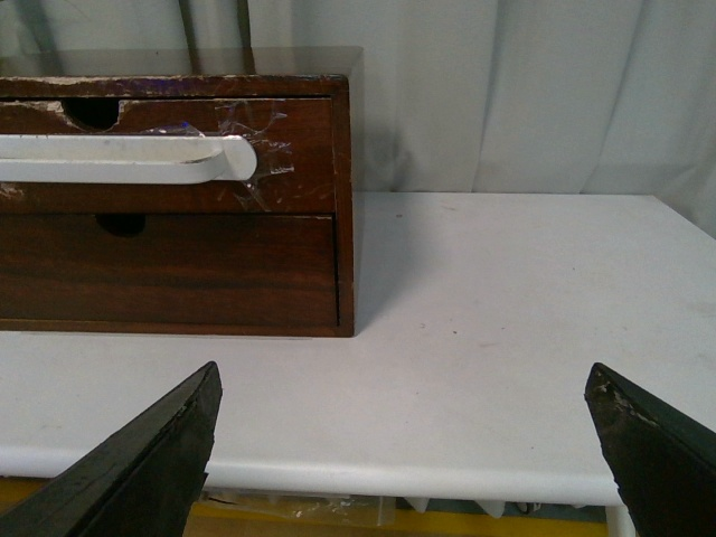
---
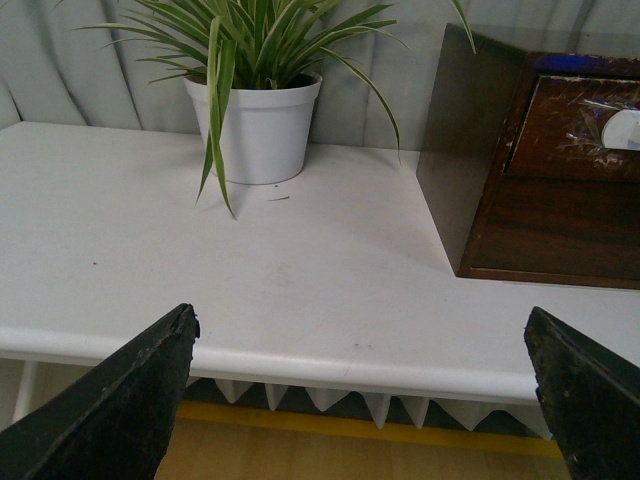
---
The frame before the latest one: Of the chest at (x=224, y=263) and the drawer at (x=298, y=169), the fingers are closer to the drawer.
